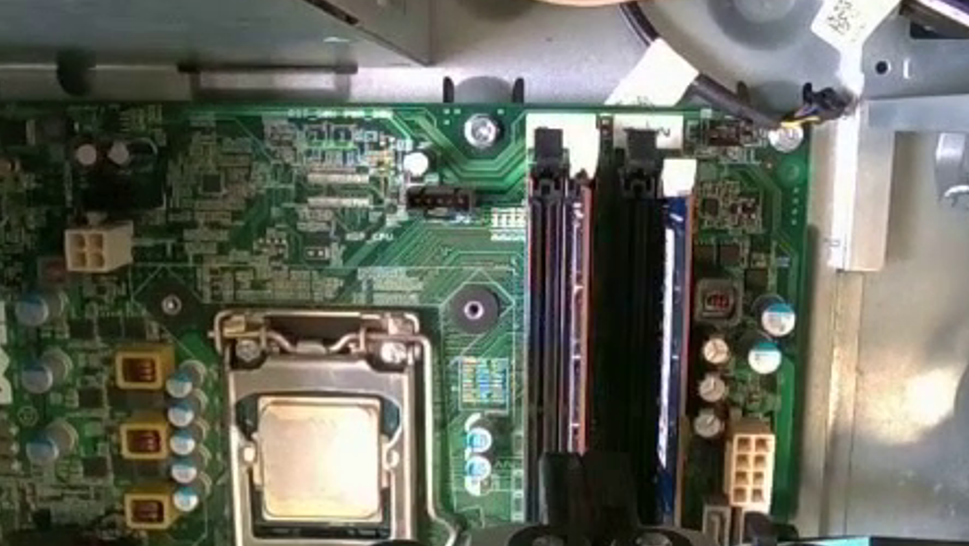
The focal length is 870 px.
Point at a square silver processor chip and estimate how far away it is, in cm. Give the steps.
Position in the image: (319, 470)
Edge pixels: (319, 398), (319, 520)
Size in pixels = 520 - 398 = 122 px
Actual size ≈ 3.2 cm
Depth = focal length · actual size / size in pixels = 870 · 3.2 / 122 = 22.8 cm
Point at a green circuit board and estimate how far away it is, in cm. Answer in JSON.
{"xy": [269, 208], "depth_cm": 20.9}
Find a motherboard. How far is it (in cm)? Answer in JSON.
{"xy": [162, 357], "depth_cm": 21.0}
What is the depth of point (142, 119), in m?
0.206
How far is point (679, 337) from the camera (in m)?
0.188
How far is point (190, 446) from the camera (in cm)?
21.1
